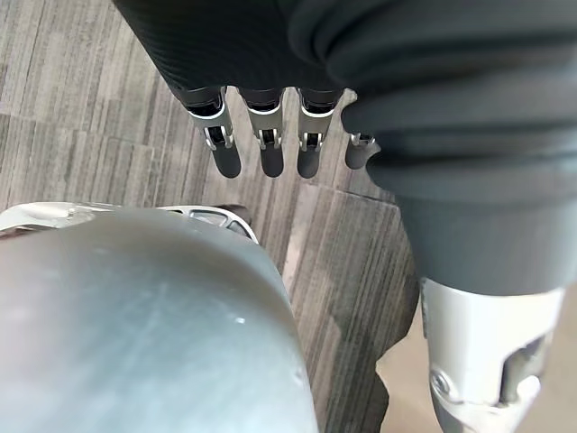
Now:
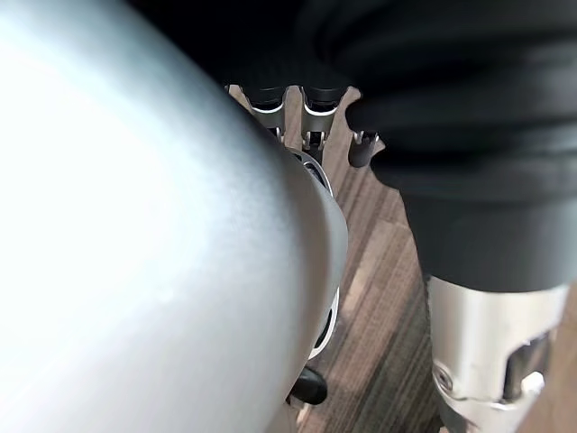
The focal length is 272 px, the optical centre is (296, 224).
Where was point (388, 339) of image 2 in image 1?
[329, 296]
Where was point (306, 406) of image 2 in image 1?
hidden
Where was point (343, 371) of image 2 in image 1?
hidden
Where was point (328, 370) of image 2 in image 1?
hidden
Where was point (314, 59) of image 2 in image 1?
on the gripper
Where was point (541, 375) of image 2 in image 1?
on the gripper
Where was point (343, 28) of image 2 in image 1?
on the gripper
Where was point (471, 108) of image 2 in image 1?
on the gripper
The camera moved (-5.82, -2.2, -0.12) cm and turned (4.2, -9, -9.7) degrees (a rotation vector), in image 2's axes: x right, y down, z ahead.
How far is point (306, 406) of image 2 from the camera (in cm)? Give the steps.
Same point in image 1: hidden, so can't triangulate
Depth by eye ≈ 58.8 cm
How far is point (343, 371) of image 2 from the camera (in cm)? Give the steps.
Same point in image 1: hidden, so can't triangulate
Depth by eye ≈ 57.3 cm
